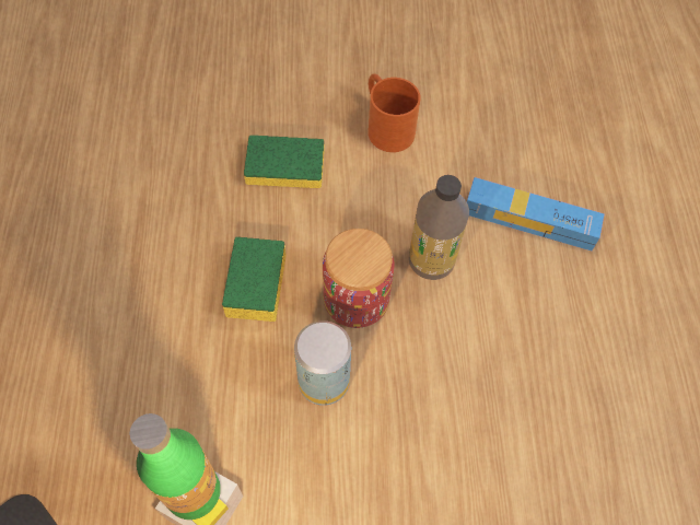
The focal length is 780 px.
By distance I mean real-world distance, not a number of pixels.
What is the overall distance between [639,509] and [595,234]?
14.48 inches

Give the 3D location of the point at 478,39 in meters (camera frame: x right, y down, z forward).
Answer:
(0.215, -0.373, 1.297)

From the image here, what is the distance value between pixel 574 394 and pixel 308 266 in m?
0.40

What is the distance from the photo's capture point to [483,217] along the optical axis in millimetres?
1121

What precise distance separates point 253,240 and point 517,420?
0.42 meters

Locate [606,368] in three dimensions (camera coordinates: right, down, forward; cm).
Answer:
(34.1, 14.0, 102.3)

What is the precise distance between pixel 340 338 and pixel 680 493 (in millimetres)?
465

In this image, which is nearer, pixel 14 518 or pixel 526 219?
pixel 14 518

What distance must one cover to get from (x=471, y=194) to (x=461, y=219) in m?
0.15

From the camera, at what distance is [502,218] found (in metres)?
1.11

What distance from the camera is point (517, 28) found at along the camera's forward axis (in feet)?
4.30

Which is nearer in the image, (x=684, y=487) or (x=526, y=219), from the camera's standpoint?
(x=684, y=487)

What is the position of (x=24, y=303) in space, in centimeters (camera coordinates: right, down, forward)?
(-43.0, 5.4, 105.4)

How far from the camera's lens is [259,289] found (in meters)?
1.03

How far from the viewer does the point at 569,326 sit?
1050 millimetres

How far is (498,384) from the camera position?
101.0 cm

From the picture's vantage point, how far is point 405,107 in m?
1.19

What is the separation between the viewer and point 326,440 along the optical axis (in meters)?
0.97

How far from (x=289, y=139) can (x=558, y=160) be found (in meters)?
0.41

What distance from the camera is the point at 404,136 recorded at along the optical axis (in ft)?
3.78
